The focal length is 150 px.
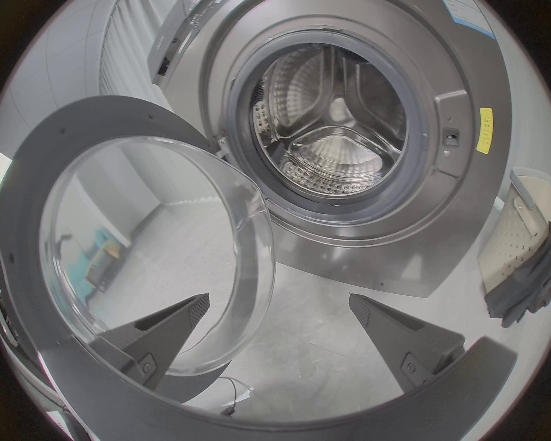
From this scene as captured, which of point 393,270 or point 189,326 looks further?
point 393,270

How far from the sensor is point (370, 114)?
1.058 feet

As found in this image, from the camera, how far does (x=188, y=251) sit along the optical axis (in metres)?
1.090

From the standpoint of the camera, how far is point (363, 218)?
0.234 m

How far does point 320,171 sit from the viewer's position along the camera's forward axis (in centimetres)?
49.8

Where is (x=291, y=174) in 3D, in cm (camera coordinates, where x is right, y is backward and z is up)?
(5.5, -52.5, 16.6)

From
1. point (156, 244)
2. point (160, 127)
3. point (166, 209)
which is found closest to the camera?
point (160, 127)

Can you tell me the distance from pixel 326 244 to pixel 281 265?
0.342m

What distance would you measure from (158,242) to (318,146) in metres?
1.992

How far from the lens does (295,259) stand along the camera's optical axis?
0.524 meters

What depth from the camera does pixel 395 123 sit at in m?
0.302

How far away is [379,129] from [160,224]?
2.727 meters

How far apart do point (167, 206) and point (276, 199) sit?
10.782 feet

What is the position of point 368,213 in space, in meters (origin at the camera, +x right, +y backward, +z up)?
(0.154, -0.224, 0.011)

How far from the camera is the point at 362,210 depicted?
0.238 m

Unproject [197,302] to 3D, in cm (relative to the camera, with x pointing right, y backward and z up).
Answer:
(-5.0, -8.1, -5.2)

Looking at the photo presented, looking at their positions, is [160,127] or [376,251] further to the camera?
[376,251]

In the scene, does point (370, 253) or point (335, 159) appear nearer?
point (370, 253)

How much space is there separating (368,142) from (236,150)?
39.0 cm

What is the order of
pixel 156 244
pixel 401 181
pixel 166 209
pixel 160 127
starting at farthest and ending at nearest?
pixel 166 209
pixel 156 244
pixel 160 127
pixel 401 181

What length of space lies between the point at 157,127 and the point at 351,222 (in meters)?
0.409

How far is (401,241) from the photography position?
23.1 cm

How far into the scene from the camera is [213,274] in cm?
78.6
